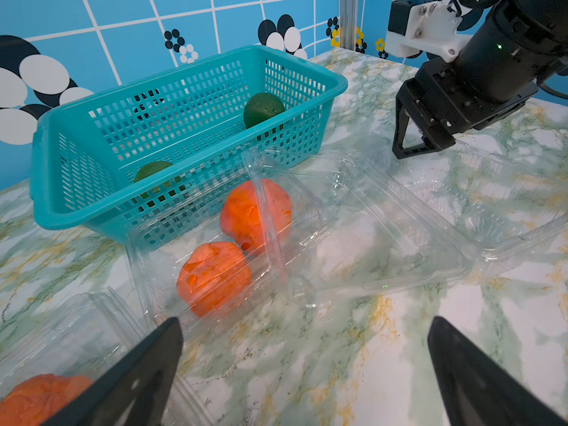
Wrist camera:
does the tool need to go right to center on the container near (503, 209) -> Yes
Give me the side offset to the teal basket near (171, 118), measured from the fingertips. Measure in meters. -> 0.22 m to the left
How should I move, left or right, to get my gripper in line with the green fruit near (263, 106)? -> Left
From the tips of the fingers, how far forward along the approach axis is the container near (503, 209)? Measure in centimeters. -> 20 cm
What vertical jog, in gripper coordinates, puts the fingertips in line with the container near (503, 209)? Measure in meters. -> 0.07 m down
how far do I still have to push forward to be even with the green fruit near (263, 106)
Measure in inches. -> 13 in
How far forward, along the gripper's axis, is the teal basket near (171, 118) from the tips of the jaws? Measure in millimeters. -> 381 mm
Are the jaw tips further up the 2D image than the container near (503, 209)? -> No
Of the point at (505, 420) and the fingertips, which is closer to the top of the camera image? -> The fingertips
